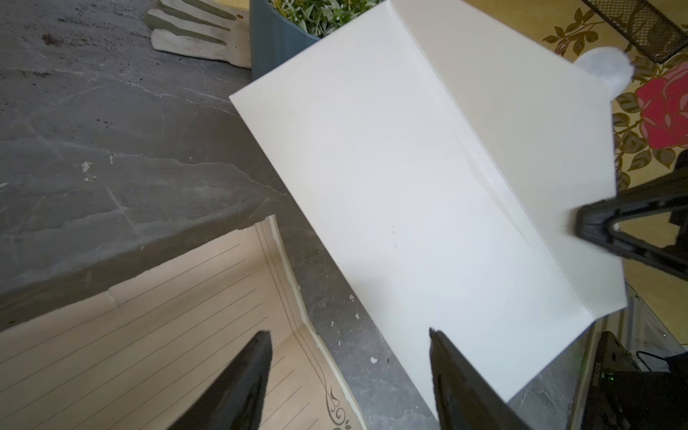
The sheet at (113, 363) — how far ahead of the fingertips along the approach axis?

22 millimeters along the approach axis.

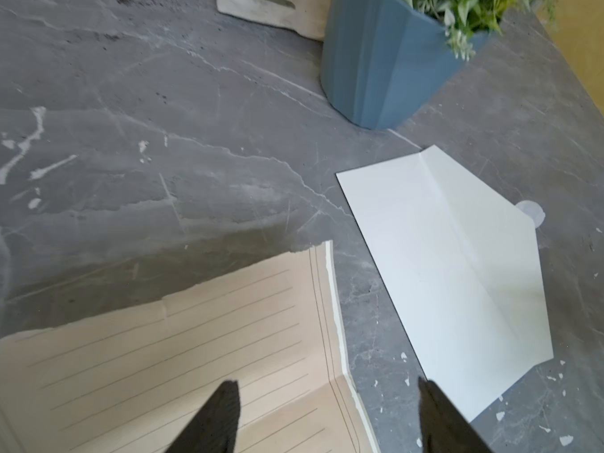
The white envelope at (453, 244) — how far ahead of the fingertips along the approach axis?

193 millimeters along the approach axis.

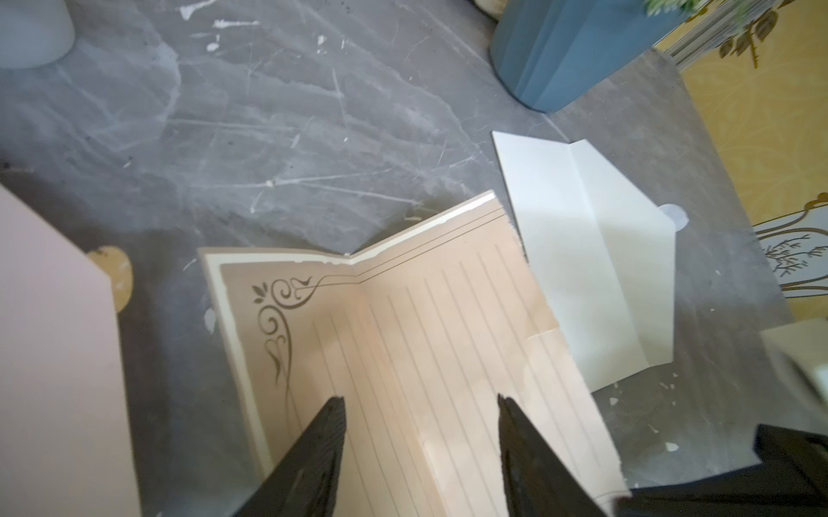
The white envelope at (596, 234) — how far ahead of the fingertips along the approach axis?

205 millimeters along the approach axis.

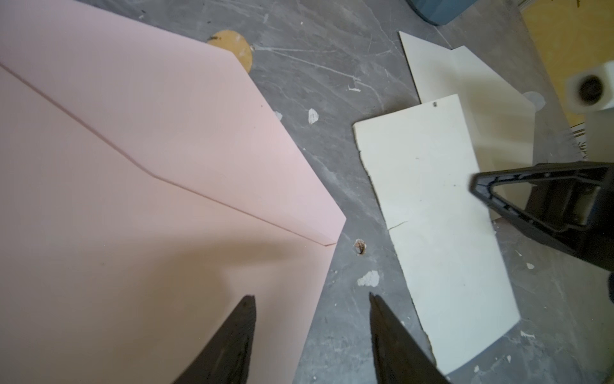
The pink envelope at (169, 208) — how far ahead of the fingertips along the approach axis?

30 millimeters along the approach axis.

